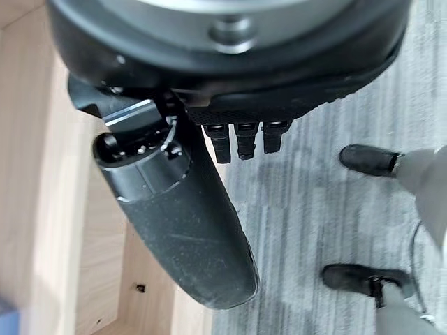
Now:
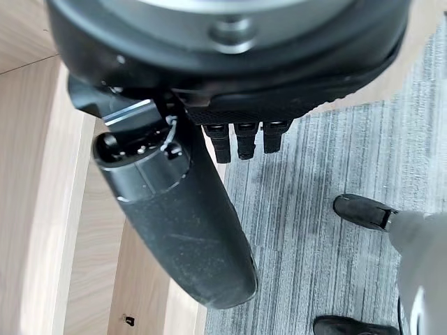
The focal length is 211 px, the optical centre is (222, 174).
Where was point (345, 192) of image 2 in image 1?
[351, 143]
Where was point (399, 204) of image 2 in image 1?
[407, 147]
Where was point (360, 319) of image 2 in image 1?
[369, 265]
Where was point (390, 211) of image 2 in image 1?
[397, 154]
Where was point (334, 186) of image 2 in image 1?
[338, 138]
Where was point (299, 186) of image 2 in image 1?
[303, 142]
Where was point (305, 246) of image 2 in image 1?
[312, 201]
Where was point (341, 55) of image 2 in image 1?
on the gripper
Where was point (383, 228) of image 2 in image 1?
[390, 172]
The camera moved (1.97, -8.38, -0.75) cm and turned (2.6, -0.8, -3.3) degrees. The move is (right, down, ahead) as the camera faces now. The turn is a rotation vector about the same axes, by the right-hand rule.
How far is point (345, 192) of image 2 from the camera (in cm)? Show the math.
Match in image 1: (351, 143)
Lens distortion: small
Corrected for the turn = (351, 143) rotated by (-2.6, 0.8, 3.3) degrees = (356, 160)
Disparity in y = 160 - 192 = -32 px
Pixels from centre = 160 - 174 = -14 px
Depth = (focal length × move down - pixels from centre × move ahead) / disparity = (211 × (-8.38) - (-14) × (-0.75)) / (-32) = (-1768.18 - 10.5) / (-32) = -1778.68 / (-32) = 55.6 cm
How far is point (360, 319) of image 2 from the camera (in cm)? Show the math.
Match in image 1: (369, 265)
Lens distortion: small
Corrected for the turn = (369, 265) rotated by (-2.6, 0.8, 3.3) degrees = (371, 286)
Disparity in y = 286 - 319 = -33 px
Pixels from centre = 286 - 174 = 112 px
Depth = (focal length × move down - pixels from centre × move ahead) / disparity = (211 × (-8.38) - 112 × (-0.75)) / (-33) = (-1768.18 - (-84)) / (-33) = -1684.18 / (-33) = 51.0 cm
